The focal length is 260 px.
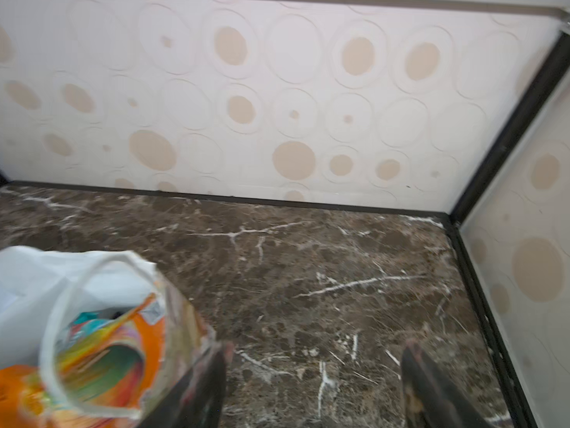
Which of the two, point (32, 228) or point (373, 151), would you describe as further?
point (32, 228)

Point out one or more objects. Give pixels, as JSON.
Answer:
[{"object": "white cord handle", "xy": [48, 341]}]

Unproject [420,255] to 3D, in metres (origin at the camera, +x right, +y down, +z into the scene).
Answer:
(0.301, 0.085, 0.545)

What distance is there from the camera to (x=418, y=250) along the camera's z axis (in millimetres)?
553

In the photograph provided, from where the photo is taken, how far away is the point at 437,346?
42.6cm

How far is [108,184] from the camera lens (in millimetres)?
746

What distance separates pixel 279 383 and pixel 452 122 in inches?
21.52

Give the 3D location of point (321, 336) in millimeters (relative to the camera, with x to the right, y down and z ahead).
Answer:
(66, 198, 450)

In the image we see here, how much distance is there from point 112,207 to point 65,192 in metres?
0.141

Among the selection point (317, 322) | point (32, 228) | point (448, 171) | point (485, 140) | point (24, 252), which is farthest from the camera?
point (32, 228)

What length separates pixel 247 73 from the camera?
0.490 metres

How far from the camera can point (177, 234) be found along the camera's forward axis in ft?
1.996

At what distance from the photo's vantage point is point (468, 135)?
1.631 ft

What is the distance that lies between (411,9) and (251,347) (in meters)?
0.566

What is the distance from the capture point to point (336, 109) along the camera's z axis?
507 millimetres

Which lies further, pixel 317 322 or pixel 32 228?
pixel 32 228

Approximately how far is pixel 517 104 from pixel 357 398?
22.06 inches

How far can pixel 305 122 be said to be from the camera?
1.769 ft
